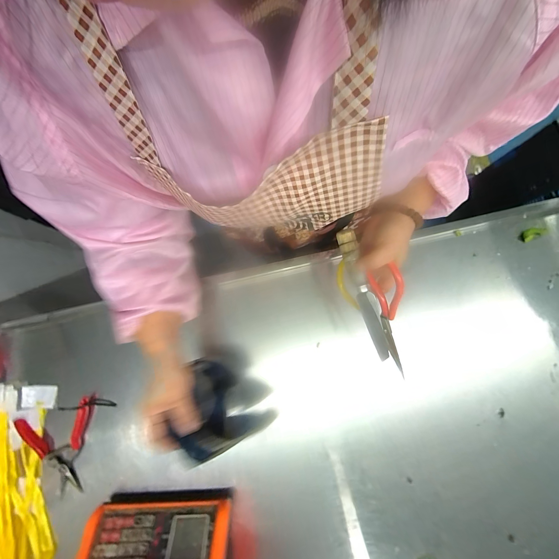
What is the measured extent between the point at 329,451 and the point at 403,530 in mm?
181

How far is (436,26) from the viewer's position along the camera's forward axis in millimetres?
135

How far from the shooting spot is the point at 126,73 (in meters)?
0.157

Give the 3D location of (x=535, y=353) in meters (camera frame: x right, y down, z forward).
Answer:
(0.513, 0.149, 0.481)

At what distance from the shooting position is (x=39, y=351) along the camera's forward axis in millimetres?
731

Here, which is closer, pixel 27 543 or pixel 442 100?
pixel 442 100

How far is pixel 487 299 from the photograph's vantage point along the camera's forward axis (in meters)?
0.508

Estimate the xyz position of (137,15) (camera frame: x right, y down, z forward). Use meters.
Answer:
(-0.070, -0.130, 0.119)

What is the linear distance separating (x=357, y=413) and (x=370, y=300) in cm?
27.6

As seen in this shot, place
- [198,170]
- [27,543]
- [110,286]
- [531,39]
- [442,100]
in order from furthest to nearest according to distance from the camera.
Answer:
[27,543] → [110,286] → [198,170] → [442,100] → [531,39]

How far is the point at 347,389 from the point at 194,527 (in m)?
0.358

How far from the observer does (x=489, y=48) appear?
143 mm

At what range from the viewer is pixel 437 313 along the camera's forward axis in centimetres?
52.4

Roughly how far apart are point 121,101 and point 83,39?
0.034 meters

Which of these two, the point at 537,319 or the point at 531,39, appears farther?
the point at 537,319

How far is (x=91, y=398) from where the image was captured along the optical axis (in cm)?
46.8

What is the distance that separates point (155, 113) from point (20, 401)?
0.603m

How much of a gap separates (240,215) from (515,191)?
1269mm

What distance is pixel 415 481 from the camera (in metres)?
0.451

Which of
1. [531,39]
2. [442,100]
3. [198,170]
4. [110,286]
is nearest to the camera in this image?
[531,39]

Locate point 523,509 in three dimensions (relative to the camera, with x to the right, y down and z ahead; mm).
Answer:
(452, 425, 445)

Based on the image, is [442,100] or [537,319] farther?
[537,319]

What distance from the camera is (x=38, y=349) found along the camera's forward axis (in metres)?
0.728
